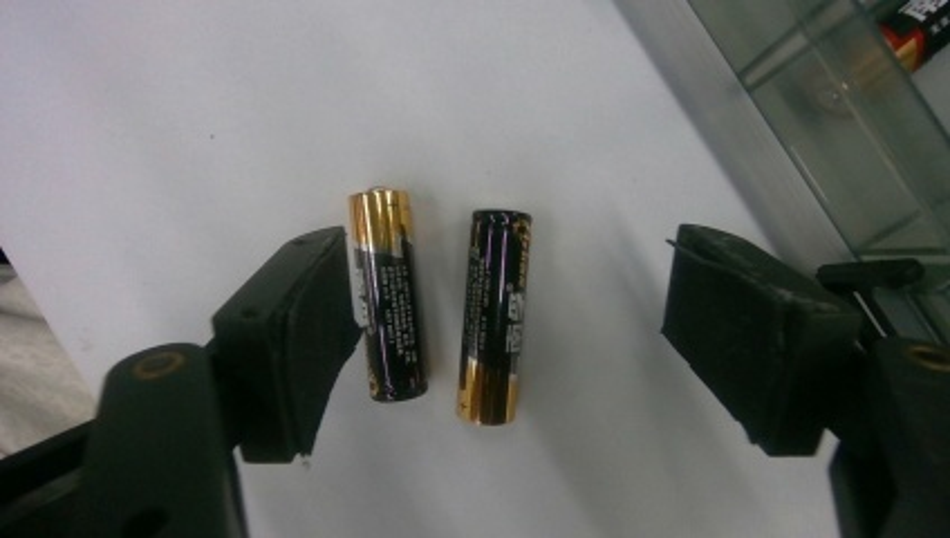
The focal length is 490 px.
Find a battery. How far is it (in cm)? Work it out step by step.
Location: (500, 243)
Edge pixels: (485, 424), (502, 212)
Span in the image = √((502 - 485)² + (424 - 212)²) = 213 px
Actual span ≈ 4.9 cm
Distance = focal length · actual span / span in the image = 490 · 4.9 / 213 = 11.3 cm
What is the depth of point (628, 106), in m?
0.12
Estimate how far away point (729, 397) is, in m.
0.08
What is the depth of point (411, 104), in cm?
12.3
